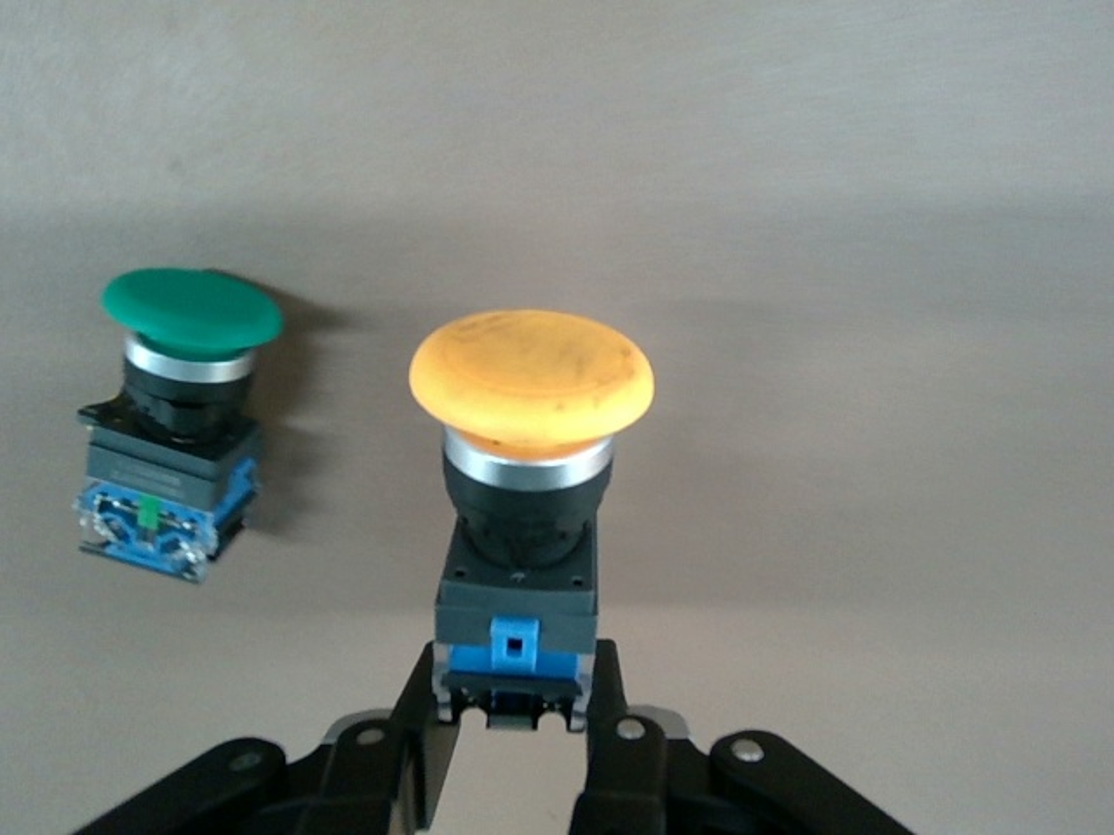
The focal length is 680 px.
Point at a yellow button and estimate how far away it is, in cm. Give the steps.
Position in the image: (535, 383)
Edges: (409, 384), (651, 384)
Size in pixels = 651 - 409 = 242 px
Real size ≈ 4.1 cm
Depth = focal length × real size / size in pixels = 680 × 4.1 / 242 = 11.5 cm
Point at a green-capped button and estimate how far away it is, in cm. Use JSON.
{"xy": [195, 313], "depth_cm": 15.7}
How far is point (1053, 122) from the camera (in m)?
0.167
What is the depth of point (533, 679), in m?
0.128
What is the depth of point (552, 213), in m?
0.174
